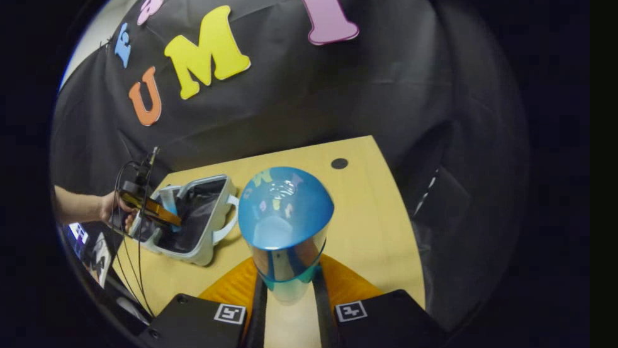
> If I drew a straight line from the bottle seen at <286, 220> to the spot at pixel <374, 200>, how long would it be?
48.6 cm
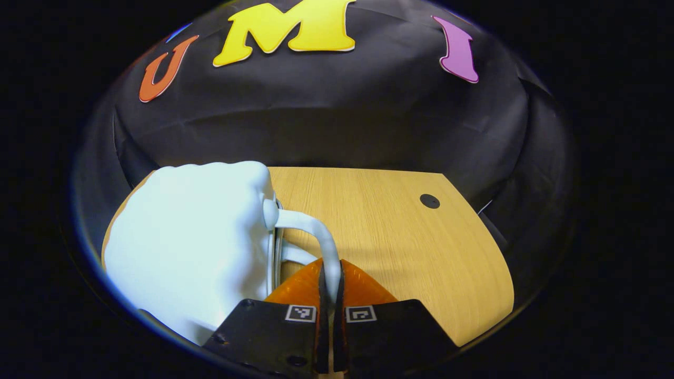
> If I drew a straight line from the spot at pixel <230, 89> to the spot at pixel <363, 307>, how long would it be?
46.7 cm
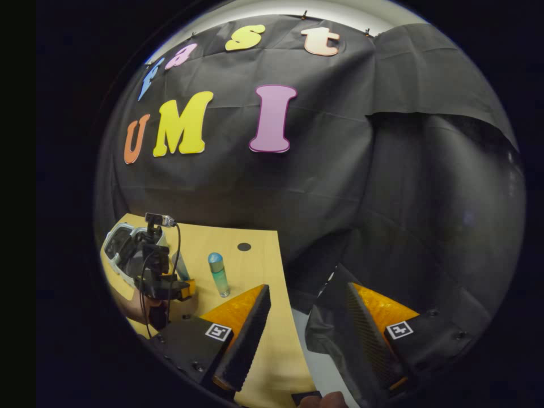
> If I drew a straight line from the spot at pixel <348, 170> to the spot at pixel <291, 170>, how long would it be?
27.2 cm
